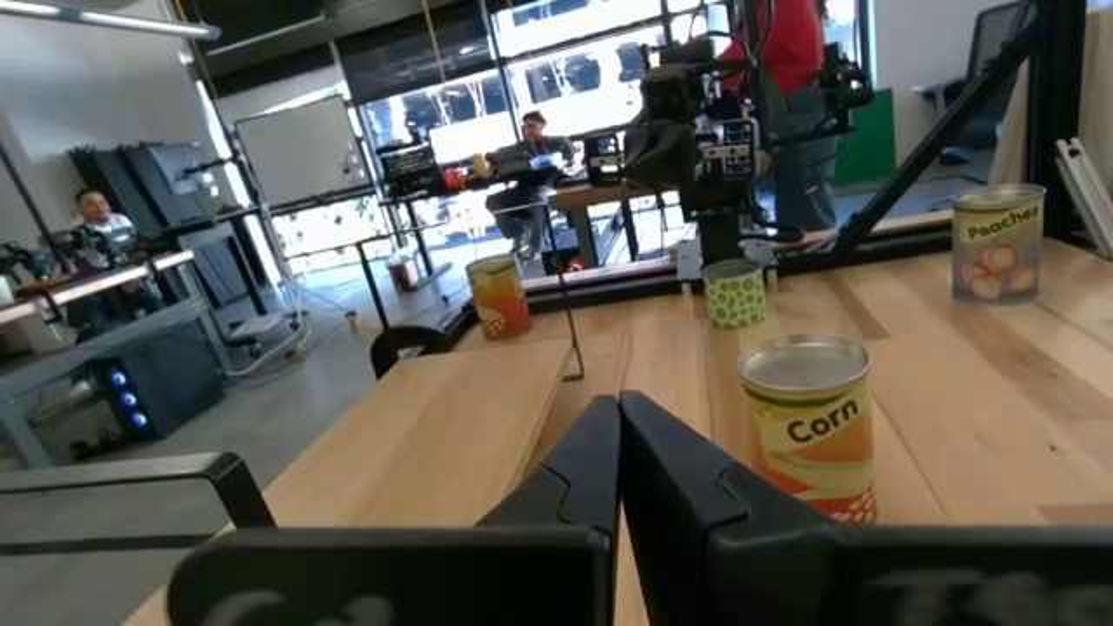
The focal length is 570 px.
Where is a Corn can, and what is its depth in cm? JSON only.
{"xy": [493, 272], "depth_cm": 69.8}
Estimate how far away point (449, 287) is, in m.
3.75
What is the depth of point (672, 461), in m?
0.08
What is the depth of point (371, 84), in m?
4.21
